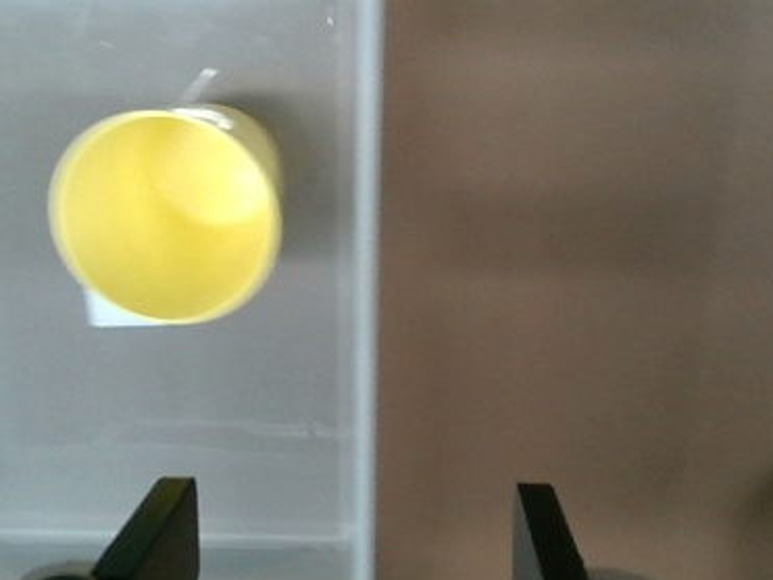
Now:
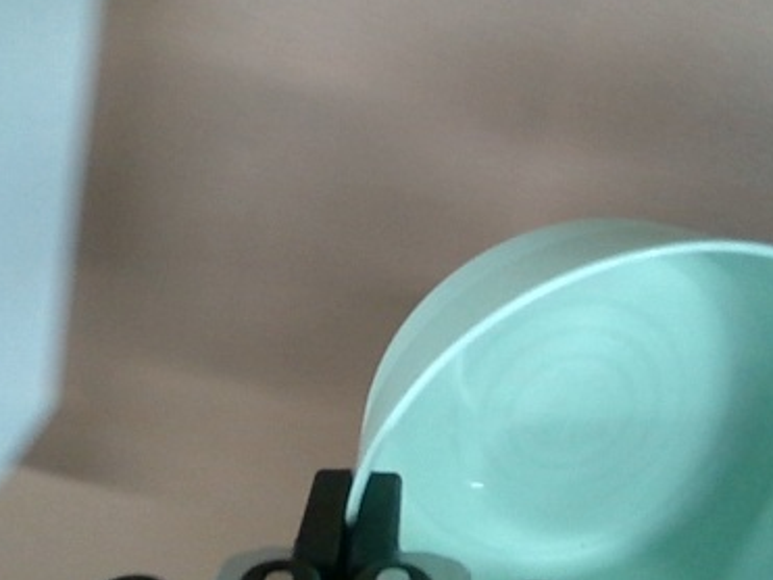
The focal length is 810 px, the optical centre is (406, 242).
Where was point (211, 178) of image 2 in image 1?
[463, 341]
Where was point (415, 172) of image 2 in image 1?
[620, 301]
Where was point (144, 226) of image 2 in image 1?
[415, 387]
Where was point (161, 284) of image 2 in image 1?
[434, 427]
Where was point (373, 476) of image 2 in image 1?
on the gripper
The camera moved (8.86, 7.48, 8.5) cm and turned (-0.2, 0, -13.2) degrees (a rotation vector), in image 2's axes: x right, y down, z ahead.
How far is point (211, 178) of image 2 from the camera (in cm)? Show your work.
Match in image 1: (463, 341)
Lens distortion: small
With the camera's turn undone = (463, 341) rotated by (0.2, 0, 13.2) degrees = (439, 349)
Shift in x = 439 - 211 = 228 px
Pixels from centre = 439 - 406 = 33 px
Depth = (focal length · move right - pixels from centre · move ahead) / shift = (810 · 8.86 - 33 · 8.5) / 228 = (7176.6 - 280.5) / 228 = 6896.1 / 228 = 30.2 cm
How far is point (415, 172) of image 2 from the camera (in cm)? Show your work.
Match in image 1: (620, 301)
Lens distortion: small
With the camera's turn undone = (620, 301) rotated by (0.2, 0, 13.2) degrees = (601, 345)
Shift in x = 601 - 415 = 186 px
Pixels from centre = 601 - 406 = 195 px
Depth = (focal length · move right - pixels from centre · move ahead) / shift = (810 · 8.86 - 195 · 8.5) / 186 = (7176.6 - 1657.5) / 186 = 5519.1 / 186 = 29.7 cm
